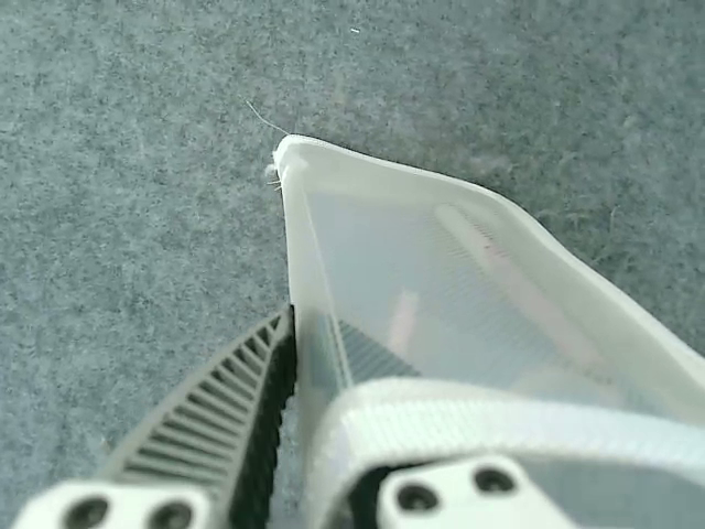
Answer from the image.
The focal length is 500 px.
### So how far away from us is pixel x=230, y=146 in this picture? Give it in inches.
~10.8in.

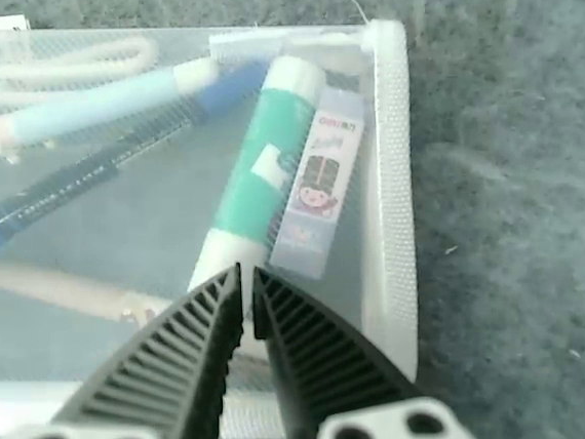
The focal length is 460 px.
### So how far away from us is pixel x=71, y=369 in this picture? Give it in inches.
~6.0in.

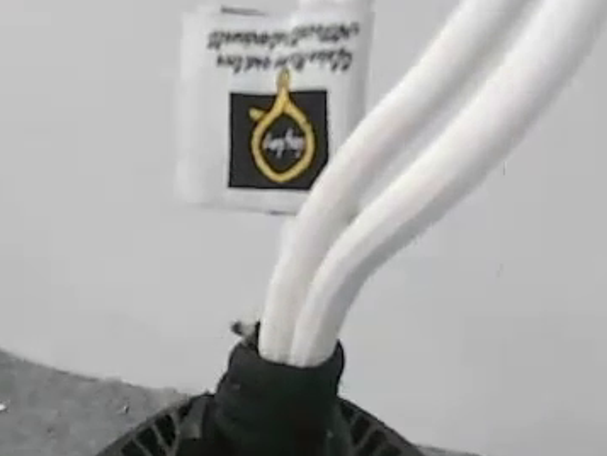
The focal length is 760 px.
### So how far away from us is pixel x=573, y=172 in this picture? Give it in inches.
~13.5in.

